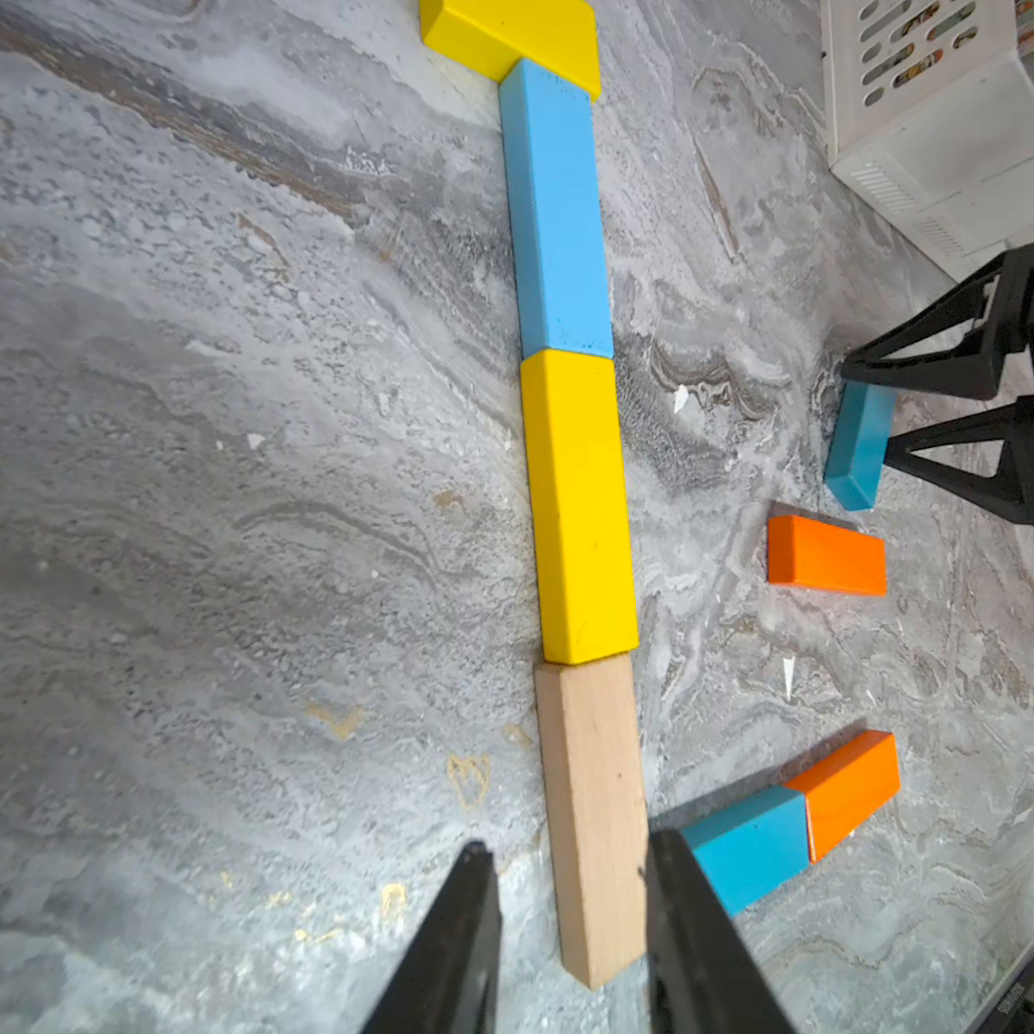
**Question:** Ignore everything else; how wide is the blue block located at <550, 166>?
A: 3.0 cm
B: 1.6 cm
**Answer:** A

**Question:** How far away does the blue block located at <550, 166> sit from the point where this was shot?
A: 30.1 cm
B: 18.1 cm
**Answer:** B

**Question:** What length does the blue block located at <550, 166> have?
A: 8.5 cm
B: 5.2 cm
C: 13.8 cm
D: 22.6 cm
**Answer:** A

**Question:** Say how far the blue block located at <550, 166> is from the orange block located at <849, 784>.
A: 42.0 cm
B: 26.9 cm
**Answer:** B

